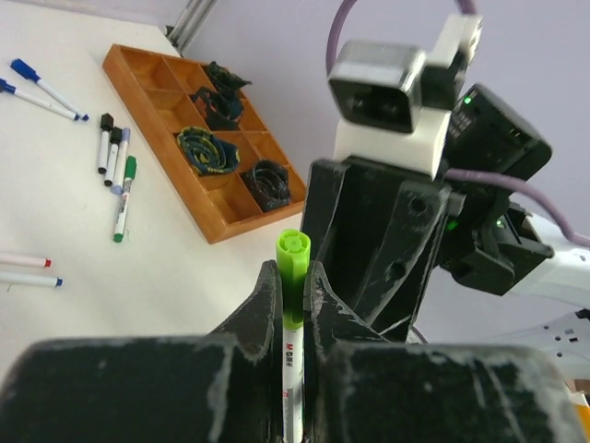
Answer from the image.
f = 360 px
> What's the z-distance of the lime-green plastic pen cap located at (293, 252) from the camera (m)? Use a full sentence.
In camera coordinates, the lime-green plastic pen cap located at (293, 252) has a depth of 0.127 m.
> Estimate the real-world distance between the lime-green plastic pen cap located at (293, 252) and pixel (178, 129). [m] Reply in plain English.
Straight-line distance, the lime-green plastic pen cap located at (293, 252) to pixel (178, 129): 0.557 m.
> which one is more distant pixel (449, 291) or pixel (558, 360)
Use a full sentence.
Between pixel (449, 291) and pixel (558, 360), the more distant from the lens is pixel (449, 291).
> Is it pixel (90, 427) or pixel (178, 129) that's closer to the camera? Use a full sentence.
In the depth comparison of pixel (90, 427) and pixel (178, 129), the closer one is pixel (90, 427).
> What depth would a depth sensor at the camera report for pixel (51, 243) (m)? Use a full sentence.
Pixel (51, 243) lies at roughly 0.382 m from the camera.
